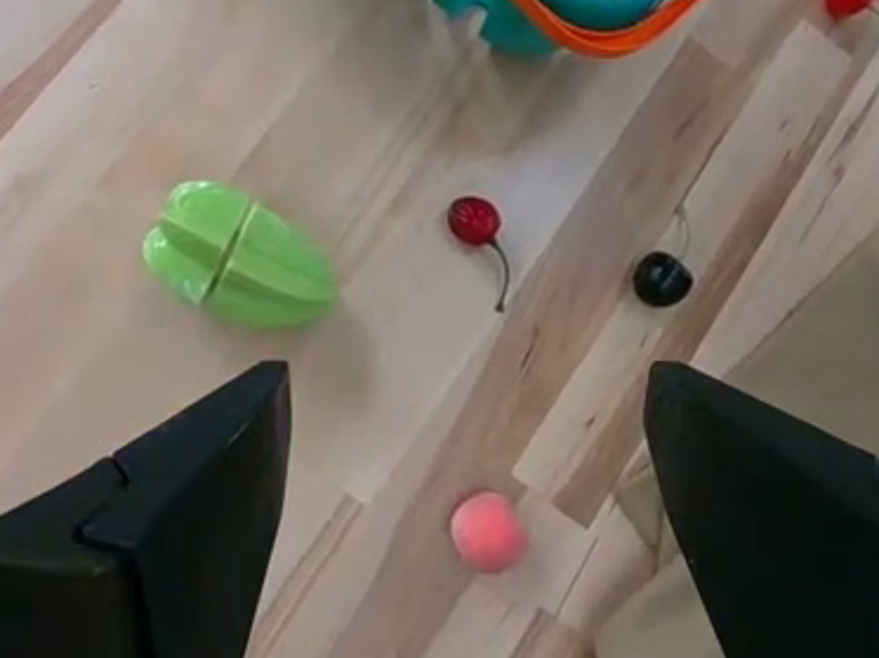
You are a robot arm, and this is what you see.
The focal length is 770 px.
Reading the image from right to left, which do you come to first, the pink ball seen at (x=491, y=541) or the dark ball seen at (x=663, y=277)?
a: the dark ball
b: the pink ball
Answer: a
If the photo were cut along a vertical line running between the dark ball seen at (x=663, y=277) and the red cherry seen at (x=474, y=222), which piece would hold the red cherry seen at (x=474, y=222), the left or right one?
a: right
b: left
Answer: b
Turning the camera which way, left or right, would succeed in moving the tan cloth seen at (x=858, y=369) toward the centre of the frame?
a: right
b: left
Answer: a
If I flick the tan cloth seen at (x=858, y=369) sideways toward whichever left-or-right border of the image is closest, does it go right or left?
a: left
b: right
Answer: b
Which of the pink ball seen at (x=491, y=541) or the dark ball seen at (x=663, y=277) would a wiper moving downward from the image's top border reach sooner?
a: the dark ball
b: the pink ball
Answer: a
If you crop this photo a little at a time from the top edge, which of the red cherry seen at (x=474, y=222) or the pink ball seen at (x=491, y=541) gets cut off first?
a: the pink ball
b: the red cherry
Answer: b
